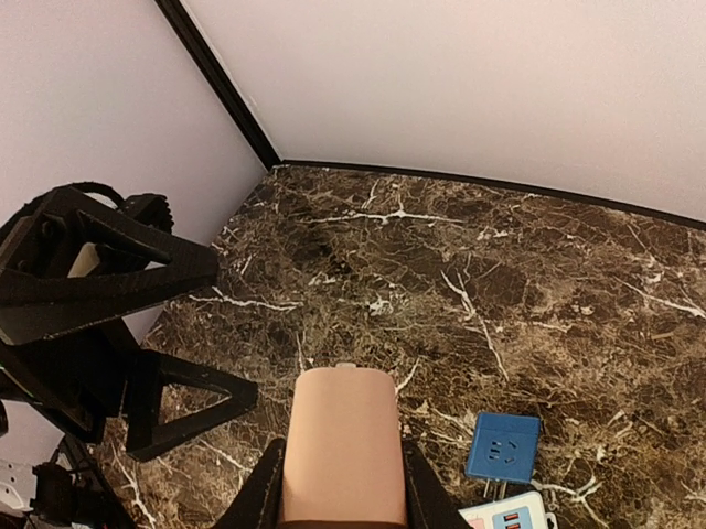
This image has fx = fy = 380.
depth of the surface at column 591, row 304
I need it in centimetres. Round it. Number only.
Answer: 38
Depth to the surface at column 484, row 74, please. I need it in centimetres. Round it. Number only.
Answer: 43
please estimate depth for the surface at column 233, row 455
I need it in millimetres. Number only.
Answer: 433
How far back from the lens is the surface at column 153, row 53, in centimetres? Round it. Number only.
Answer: 57
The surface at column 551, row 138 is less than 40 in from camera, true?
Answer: Yep.
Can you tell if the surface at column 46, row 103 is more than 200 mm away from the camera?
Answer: Yep.
